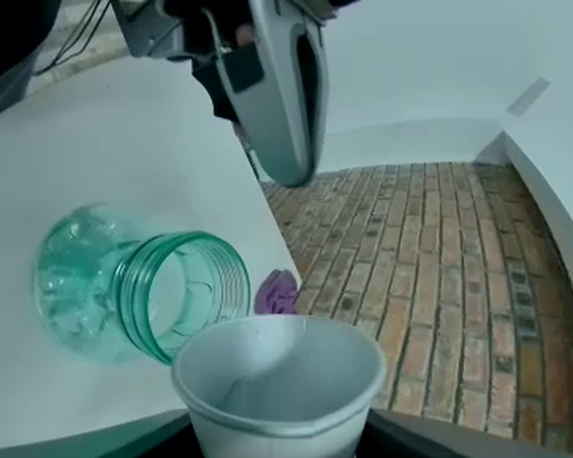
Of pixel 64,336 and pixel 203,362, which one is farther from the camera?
pixel 64,336
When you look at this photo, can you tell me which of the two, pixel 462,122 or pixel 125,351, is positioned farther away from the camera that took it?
pixel 462,122
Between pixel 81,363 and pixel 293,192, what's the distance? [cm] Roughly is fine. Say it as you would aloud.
one hundred thirteen centimetres
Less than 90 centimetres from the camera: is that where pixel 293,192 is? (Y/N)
N
